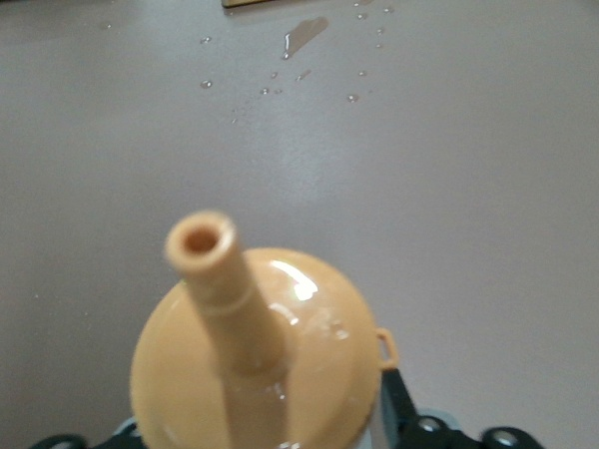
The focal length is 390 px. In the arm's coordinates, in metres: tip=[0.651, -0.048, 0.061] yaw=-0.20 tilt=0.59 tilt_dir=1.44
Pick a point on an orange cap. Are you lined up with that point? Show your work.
Orange cap: pixel (256, 378)
Where the gripper would land: (296, 381)
Gap right in the image ≈ -0.002 m
Gap up in the image ≈ -0.009 m
Image right, in the arm's axes = (cos(yaw), sin(yaw)) = (cos(-0.20), sin(-0.20)) = (0.980, -0.199)
Image up, in the arm's axes = (-sin(yaw), cos(yaw)) = (0.199, 0.980)
Move = gap right · image right + gap up · image up = -0.002 · (0.980, -0.199) + (-0.009) · (0.199, 0.980) = (-0.004, -0.008) m
Goal = tip + move = (0.651, -0.048) + (-0.004, -0.008) = (0.647, -0.056) m
Length of the move = √((-0.004)² + (-0.008)²) = 0.009 m
Lined up (within 0.02 m)? 0.009 < 0.02, so yes
